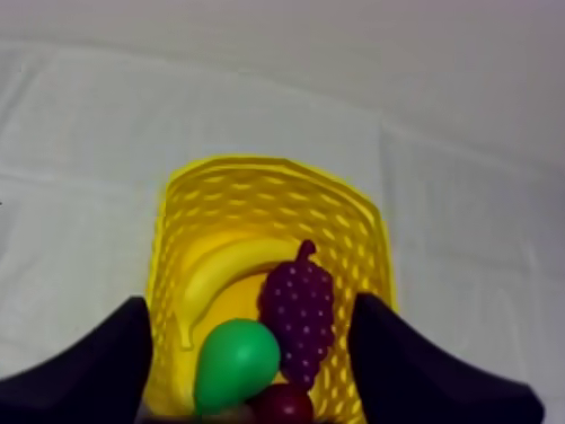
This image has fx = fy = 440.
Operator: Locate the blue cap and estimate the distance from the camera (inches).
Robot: Not found.
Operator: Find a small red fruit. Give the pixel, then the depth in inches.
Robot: [283, 404], 11 inches
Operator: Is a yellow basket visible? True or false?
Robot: True.
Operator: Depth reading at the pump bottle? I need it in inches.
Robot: Pump bottle not found.
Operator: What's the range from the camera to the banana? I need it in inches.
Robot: 14
